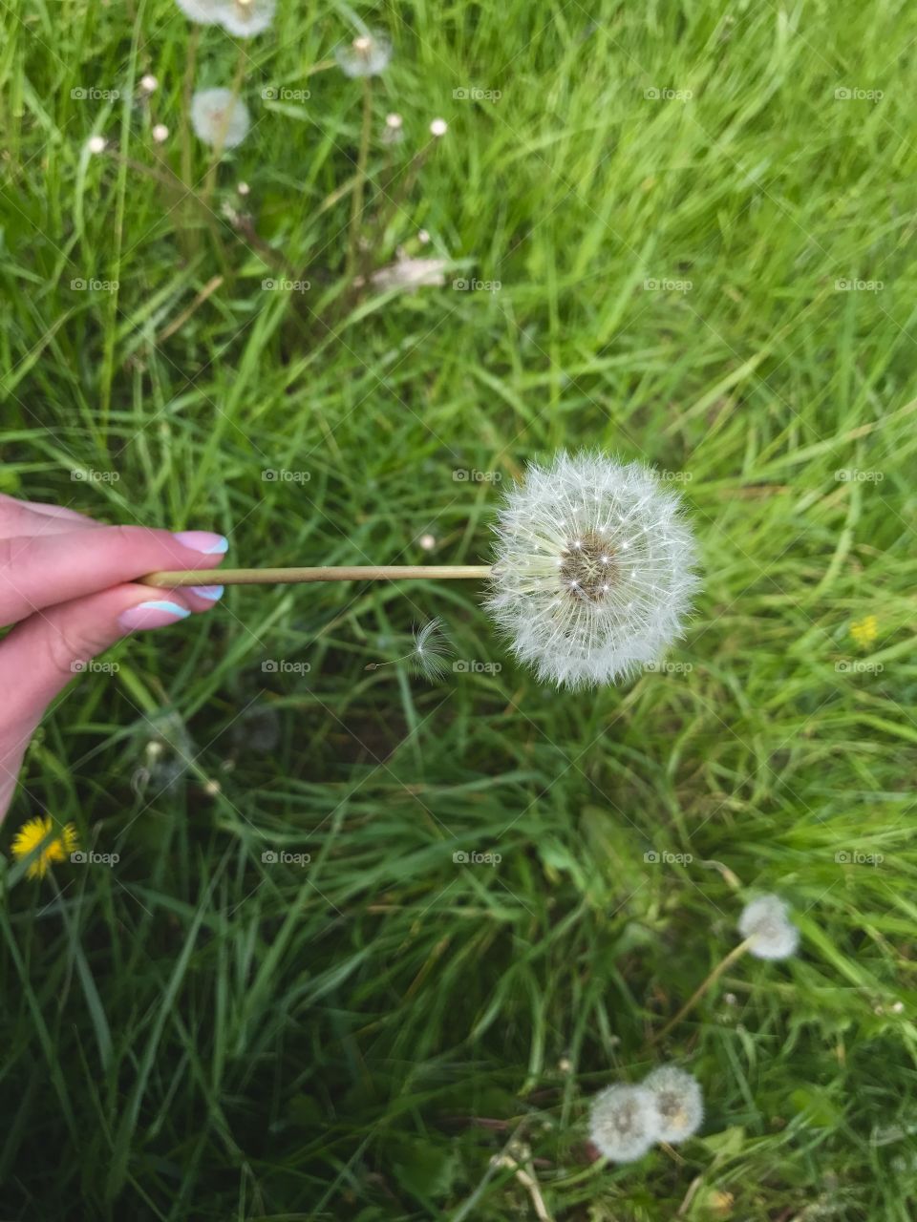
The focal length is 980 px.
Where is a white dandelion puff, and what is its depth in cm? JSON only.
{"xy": [592, 568], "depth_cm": 20.6}
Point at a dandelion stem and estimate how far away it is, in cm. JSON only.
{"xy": [314, 575], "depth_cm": 19.2}
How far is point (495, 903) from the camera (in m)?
0.277
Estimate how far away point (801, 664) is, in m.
0.297
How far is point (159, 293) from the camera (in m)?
0.289
